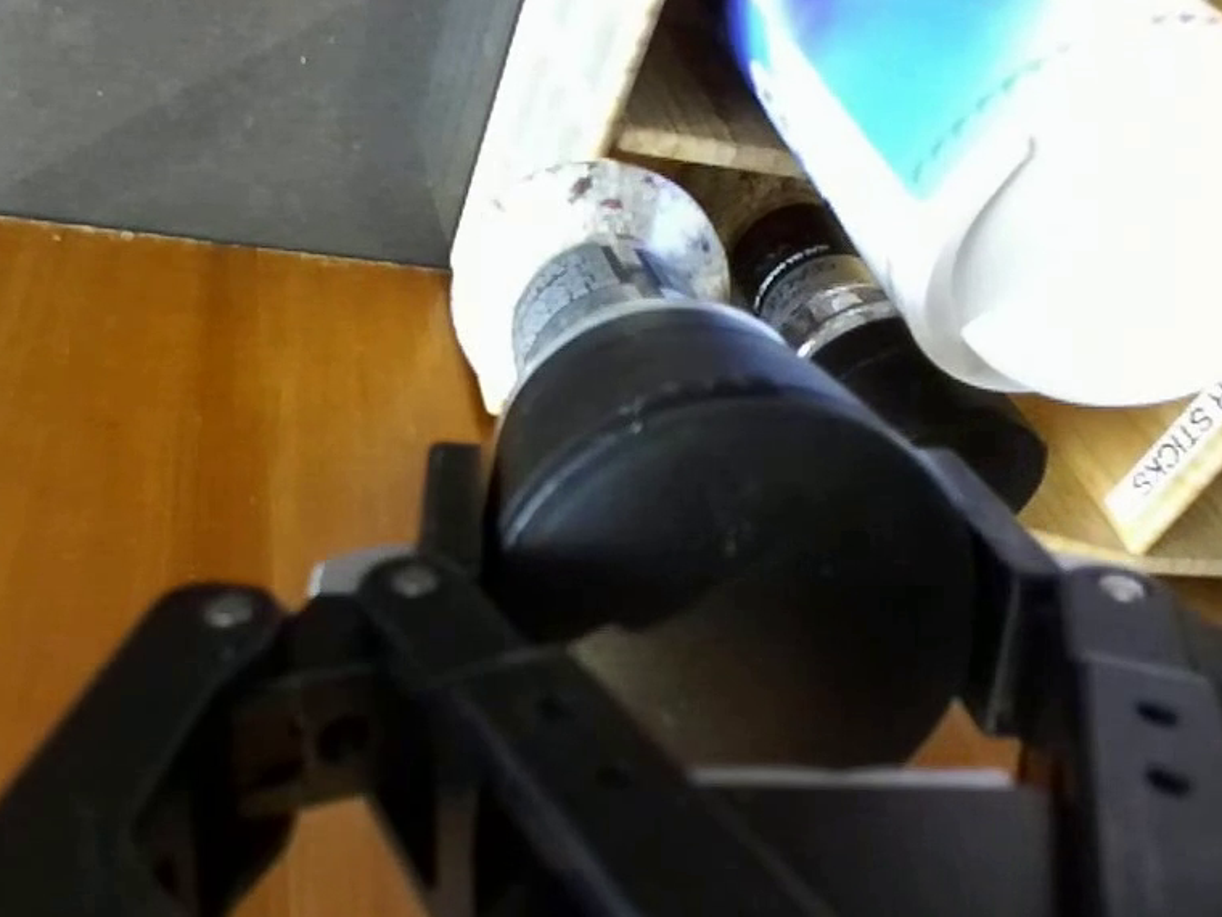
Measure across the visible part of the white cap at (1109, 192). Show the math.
Physical size ≈ 6.3 cm
Endpoints: (1105, 48), (1115, 405)
Size in pixels = √((1115 − 1105)² + (405 − 48)²) = 357 px
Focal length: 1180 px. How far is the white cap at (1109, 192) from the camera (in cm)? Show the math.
Distance from the camera = focal length × physical size ÷ size in pixels = 1180 × 6.3 ÷ 357 = 20.8 cm
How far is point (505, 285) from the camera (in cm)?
25.7
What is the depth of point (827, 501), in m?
0.129
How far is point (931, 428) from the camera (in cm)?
30.1
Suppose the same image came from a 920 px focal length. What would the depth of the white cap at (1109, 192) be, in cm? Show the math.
Distance from the camera = focal length × physical size ÷ size in pixels = 920 × 6.3 ÷ 357 = 16.2 cm
